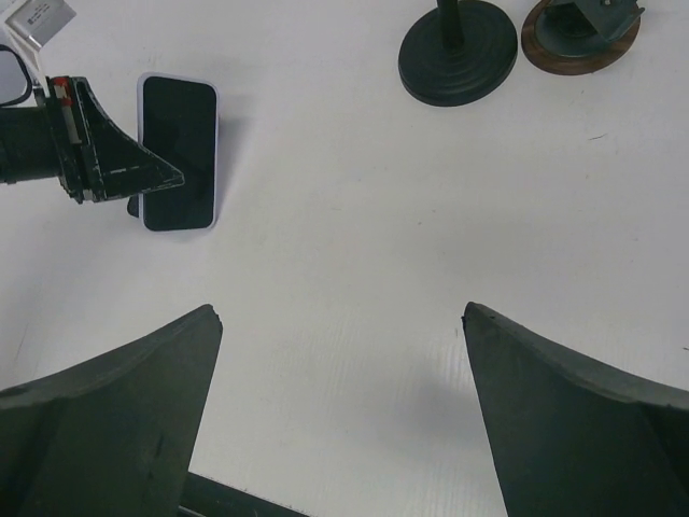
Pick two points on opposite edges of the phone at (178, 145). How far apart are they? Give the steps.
Real size ≈ 15.5 cm
Opposite edges: (178, 78), (178, 229)
Size in the image = 229 − 78 = 151 px
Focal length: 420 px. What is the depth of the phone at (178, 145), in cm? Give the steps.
Distance from the camera = focal length × real size ÷ size in the image = 420 × 15.5 ÷ 151 = 43.1 cm
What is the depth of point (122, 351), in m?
0.10
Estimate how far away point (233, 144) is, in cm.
48.2
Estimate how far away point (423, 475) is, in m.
0.32
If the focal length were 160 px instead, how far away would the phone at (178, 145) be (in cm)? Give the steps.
Distance from the camera = focal length × real size ÷ size in the image = 160 × 15.5 ÷ 151 = 16.4 cm
